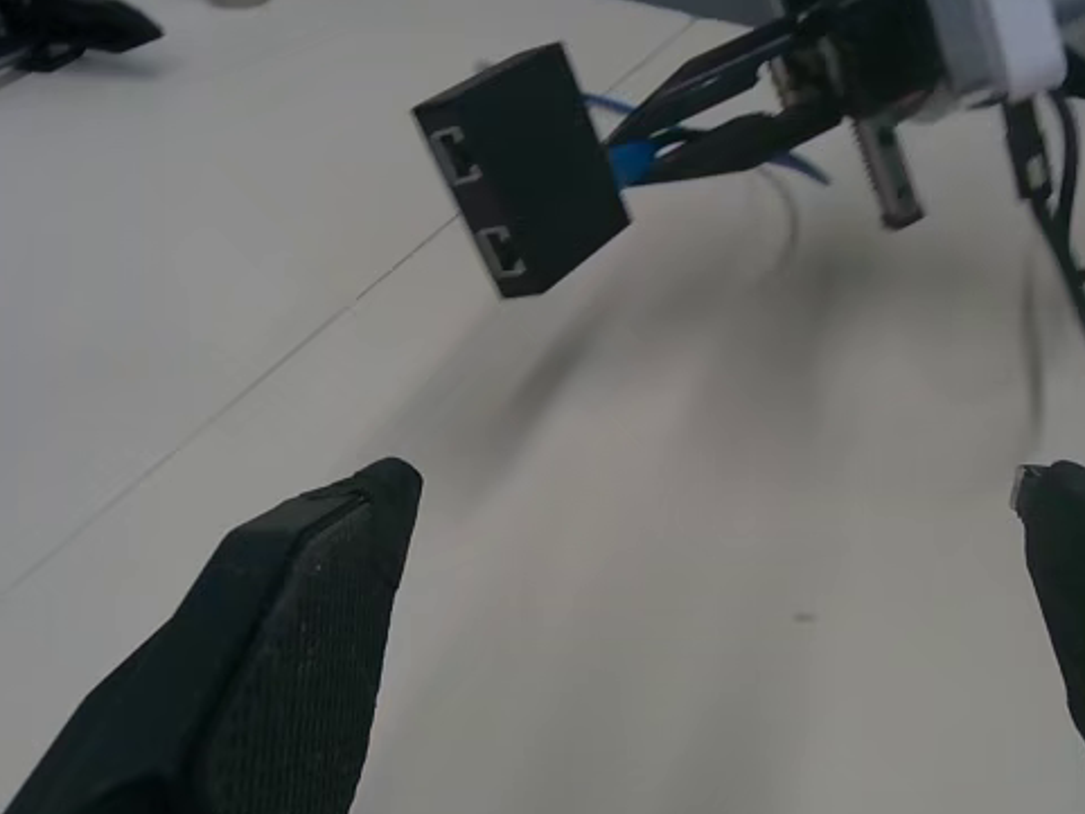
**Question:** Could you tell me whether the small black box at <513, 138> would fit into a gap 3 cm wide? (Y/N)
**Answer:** N.

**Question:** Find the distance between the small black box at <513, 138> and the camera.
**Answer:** Roughly 265 mm from the viewpoint.

